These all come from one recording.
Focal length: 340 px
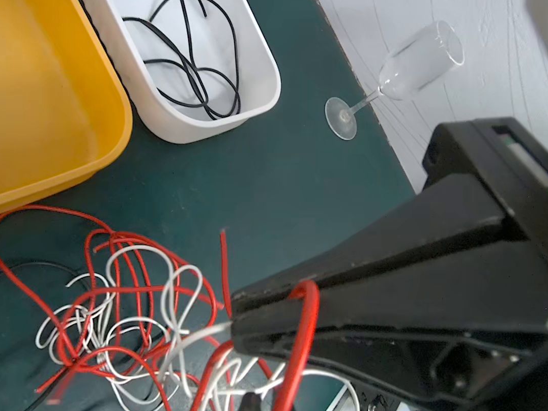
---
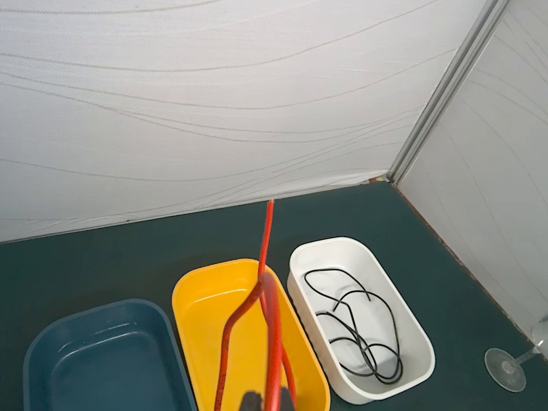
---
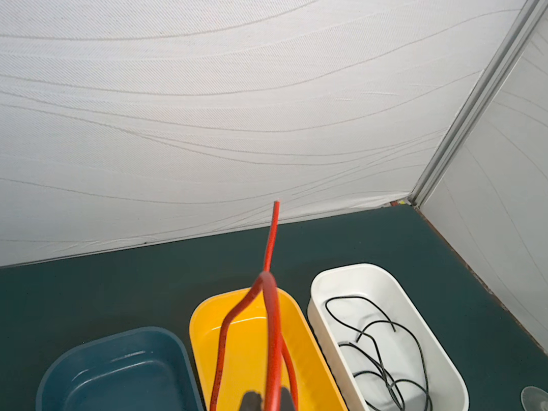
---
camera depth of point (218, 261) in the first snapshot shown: 35.5 cm.
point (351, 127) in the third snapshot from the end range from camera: 56.5 cm.
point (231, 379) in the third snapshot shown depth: 47.0 cm.
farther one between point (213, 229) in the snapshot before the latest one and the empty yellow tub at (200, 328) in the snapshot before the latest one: Point (213, 229) in the snapshot before the latest one.
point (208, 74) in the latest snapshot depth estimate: 47.1 cm.
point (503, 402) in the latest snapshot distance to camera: 54.3 cm.
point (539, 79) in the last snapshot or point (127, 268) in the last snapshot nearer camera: Point (127, 268) in the last snapshot.
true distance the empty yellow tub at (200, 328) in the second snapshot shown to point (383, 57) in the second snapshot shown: 54.5 cm.
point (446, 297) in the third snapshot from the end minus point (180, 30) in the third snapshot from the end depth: -32.6 cm.
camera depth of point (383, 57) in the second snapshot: 64.6 cm.
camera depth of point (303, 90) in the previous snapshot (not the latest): 61.3 cm.
